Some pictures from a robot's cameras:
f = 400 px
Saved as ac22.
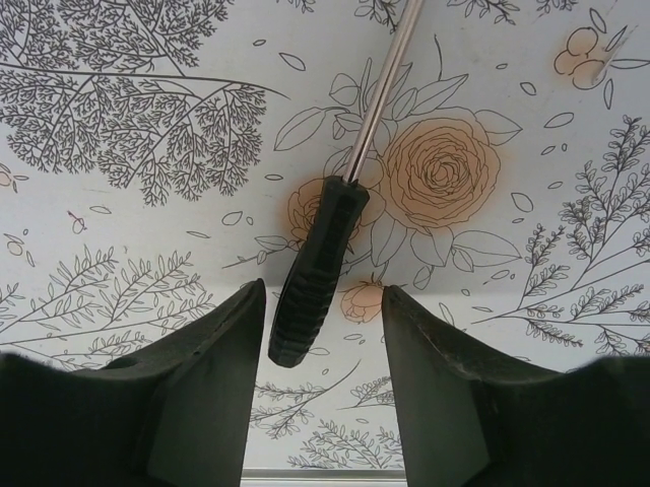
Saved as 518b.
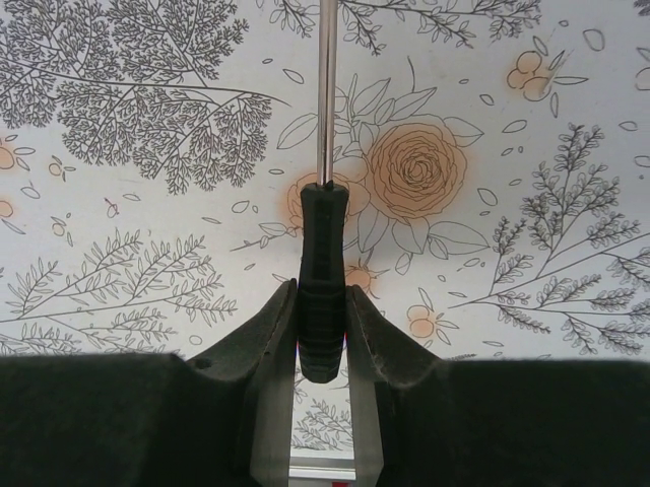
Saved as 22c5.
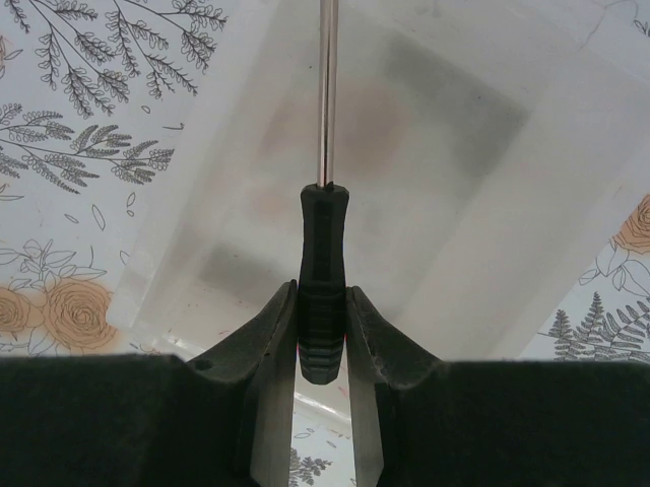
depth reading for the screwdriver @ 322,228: 132 millimeters
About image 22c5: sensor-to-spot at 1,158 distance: 188 millimeters
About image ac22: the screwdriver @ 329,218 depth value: 134 millimeters
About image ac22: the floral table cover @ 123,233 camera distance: 150 millimeters
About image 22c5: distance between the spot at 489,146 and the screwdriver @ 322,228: 98 millimeters
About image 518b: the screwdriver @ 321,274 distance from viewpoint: 137 millimeters
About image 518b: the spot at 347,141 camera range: 157 millimeters
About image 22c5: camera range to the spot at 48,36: 172 millimeters
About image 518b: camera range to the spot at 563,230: 160 millimeters
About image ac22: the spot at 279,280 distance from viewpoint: 155 millimeters
